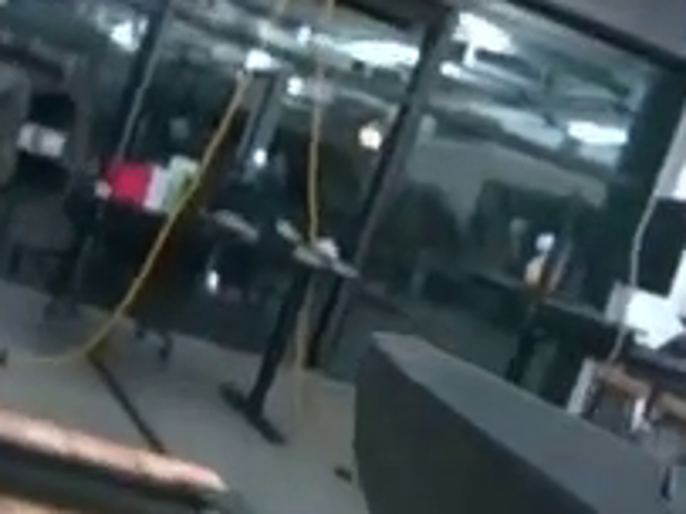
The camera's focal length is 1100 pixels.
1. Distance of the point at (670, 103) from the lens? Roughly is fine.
553 cm
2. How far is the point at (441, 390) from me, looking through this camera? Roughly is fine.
10 cm
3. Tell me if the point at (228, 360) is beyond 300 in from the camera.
no
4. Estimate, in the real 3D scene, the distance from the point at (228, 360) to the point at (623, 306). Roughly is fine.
168 cm
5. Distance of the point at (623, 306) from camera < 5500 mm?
yes
